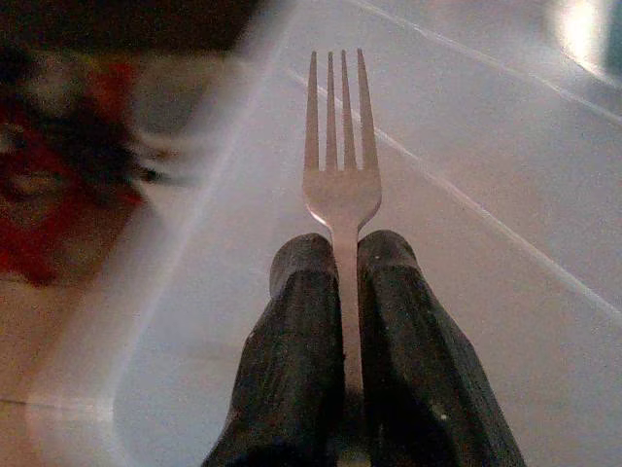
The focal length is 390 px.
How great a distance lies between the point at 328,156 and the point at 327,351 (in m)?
0.076

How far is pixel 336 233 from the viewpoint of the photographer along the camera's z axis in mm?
103

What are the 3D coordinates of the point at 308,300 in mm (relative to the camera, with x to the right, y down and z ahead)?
(0, 13, 69)

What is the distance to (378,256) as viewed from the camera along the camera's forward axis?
8.5cm

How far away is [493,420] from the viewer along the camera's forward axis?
0.056 meters

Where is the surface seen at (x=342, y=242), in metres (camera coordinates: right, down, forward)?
(0.008, 0.004, 0.100)

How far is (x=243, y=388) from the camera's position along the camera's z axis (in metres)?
0.060

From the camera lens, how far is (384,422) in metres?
0.065

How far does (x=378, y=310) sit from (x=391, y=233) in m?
0.033

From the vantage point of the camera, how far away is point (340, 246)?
0.099 metres

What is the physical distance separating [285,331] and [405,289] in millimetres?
23

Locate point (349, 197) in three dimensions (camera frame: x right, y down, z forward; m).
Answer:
(0.011, -0.009, 0.112)

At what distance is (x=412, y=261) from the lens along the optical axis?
0.271 ft

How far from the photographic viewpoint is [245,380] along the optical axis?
0.061 metres

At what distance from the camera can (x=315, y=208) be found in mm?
110
